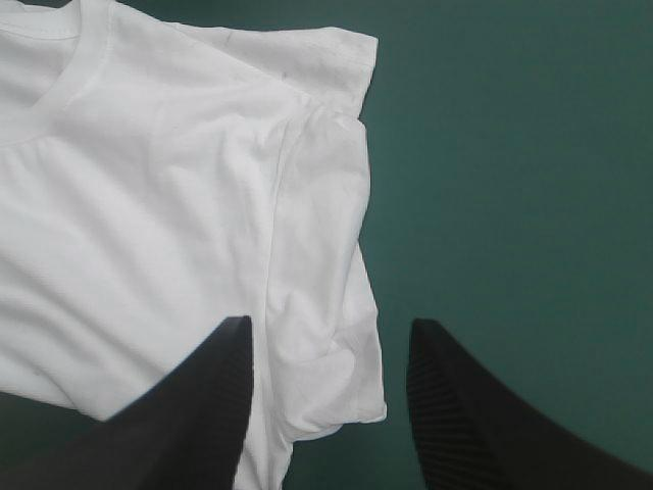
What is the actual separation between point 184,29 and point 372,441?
32.6 centimetres

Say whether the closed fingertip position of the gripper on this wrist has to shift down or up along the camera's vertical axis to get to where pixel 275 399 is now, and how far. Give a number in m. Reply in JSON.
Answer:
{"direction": "down", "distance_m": 0.089}

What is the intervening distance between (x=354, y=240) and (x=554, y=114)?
0.573 ft

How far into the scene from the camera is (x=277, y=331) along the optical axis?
1.154 ft

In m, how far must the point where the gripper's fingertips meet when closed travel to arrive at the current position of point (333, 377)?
0.236

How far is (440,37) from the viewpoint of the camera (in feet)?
1.271

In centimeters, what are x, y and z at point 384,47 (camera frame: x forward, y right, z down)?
(38.7, 4.5, -13.3)

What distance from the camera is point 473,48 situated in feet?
1.264

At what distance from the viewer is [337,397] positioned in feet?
1.129

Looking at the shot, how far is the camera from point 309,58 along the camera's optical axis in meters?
0.385

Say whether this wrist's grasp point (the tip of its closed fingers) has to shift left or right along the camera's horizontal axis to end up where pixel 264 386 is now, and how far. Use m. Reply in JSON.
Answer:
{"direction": "left", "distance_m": 0.043}

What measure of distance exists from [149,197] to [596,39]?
0.353 meters

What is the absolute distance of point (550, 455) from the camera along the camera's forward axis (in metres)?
0.068

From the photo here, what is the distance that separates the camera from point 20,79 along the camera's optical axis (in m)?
0.382

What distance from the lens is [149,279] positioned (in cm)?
35.7

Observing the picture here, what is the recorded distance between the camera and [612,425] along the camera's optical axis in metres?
0.337

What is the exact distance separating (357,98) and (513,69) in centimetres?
12.0

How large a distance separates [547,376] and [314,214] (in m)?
0.193

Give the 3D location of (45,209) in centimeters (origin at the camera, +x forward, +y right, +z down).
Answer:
(36.8, -20.2, -0.8)

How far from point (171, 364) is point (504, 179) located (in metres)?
0.268

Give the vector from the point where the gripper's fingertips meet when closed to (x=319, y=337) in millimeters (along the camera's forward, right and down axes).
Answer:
(229, -5, 49)

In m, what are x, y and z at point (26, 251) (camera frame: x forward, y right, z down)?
(0.359, -0.211, 0.021)
